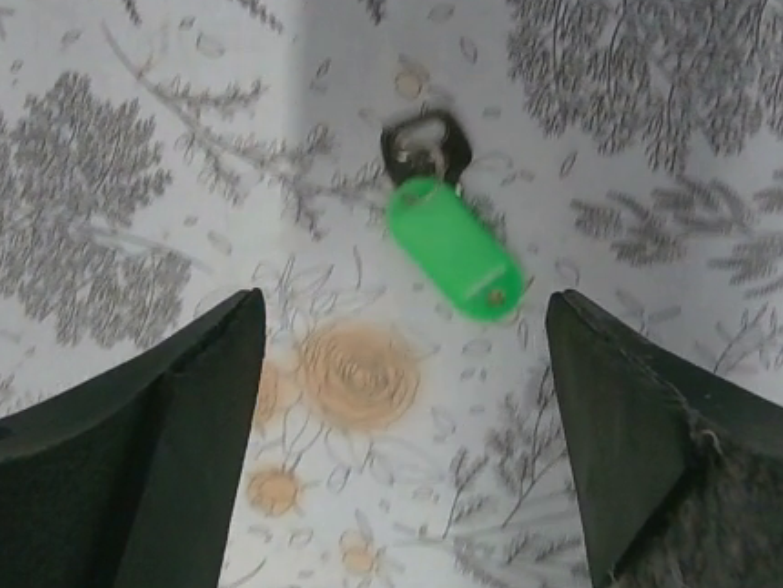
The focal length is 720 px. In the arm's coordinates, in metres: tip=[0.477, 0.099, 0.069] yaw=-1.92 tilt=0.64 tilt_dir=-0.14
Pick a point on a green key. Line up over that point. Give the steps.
Green key: pixel (434, 224)
Going straight down, the gripper lands at: (440, 229)
Gap right in the image ≈ -0.003 m
Gap up in the image ≈ 0.001 m
Image right, in the arm's axes = (cos(yaw), sin(yaw)) = (cos(-1.92), sin(-1.92)) = (-0.342, -0.940)
Image up, in the arm's axes = (-sin(yaw), cos(yaw)) = (0.940, -0.342)
Move = gap right × image right + gap up × image up = -0.003 × (-0.342, -0.940) + 0.001 × (0.940, -0.342) = (0.002, 0.002) m
New position = tip + move = (0.477, 0.099) + (0.002, 0.002) = (0.479, 0.101) m
Length of the move = √(0.002² + 0.002²) = 0.003 m
Lined up to begin with (within 0.02 m)? 0.003 < 0.02, so yes
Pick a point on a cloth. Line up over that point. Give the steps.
Cloth: pixel (135, 4)
Going straight down, the gripper lands at: (440, 229)
Gap right in the image ≈ -0.089 m
Gap up in the image ≈ 0.063 m
Image right, in the arm's axes = (cos(yaw), sin(yaw)) = (cos(-1.92), sin(-1.92)) = (-0.342, -0.940)
Image up, in the arm's axes = (-sin(yaw), cos(yaw)) = (0.940, -0.342)
Move = gap right × image right + gap up × image up = -0.089 × (-0.342, -0.940) + 0.063 × (0.940, -0.342) = (0.090, 0.062) m
New position = tip + move = (0.477, 0.099) + (0.090, 0.062) = (0.567, 0.161) m
Length of the move = √(0.090² + 0.062²) = 0.109 m
Lined up to begin with (within 0.02 m)? 0.109 ≥ 0.02, so no
